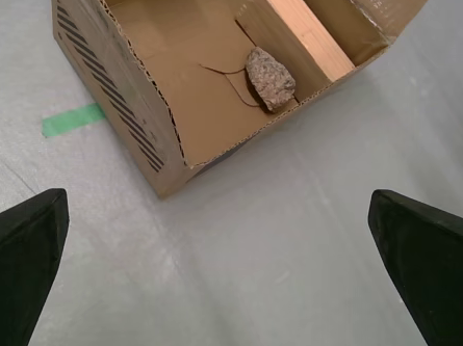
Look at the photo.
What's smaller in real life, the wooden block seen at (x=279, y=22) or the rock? The rock
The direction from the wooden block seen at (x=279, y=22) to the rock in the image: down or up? Down
